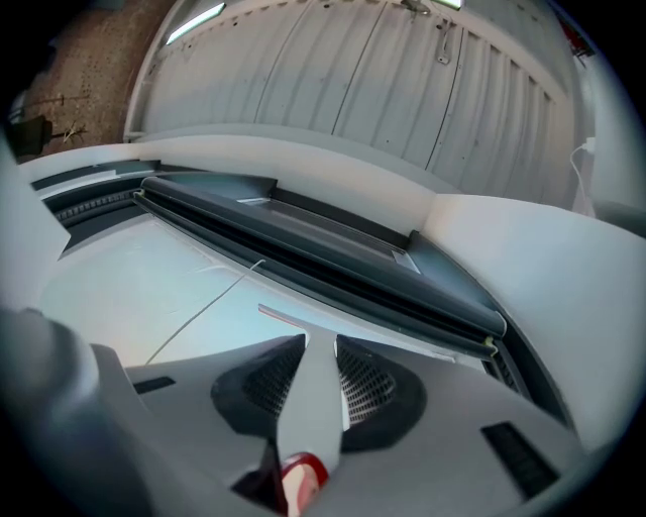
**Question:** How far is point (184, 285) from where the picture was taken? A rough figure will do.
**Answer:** approximately 7 in

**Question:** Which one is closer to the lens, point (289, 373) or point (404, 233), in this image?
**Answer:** point (289, 373)

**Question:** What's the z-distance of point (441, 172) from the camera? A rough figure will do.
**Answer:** approximately 32 in

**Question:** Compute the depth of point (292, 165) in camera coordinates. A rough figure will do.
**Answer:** approximately 32 in

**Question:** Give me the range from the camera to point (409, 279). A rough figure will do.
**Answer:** approximately 7 in

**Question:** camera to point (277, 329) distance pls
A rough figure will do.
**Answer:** approximately 7 in

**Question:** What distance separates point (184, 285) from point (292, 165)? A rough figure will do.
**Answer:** approximately 35 in

